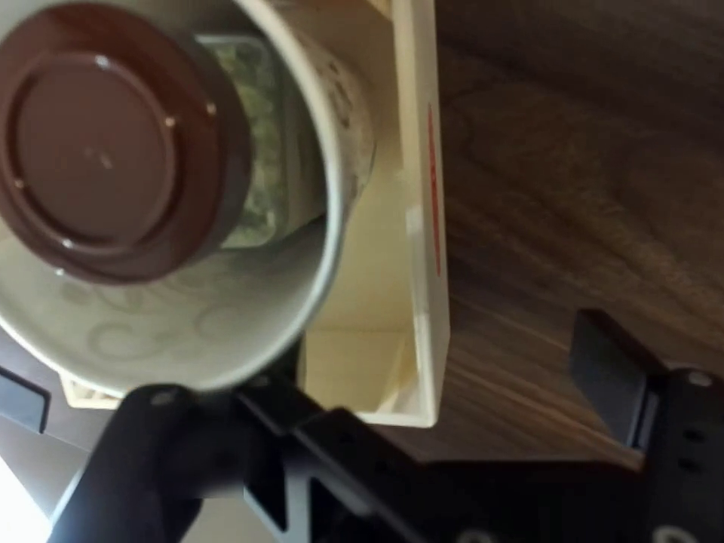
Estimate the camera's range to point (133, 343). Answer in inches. 5.0 inches
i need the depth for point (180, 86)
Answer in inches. 3.5 inches
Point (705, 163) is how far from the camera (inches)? 7.3 inches
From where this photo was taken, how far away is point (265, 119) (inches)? 4.5 inches
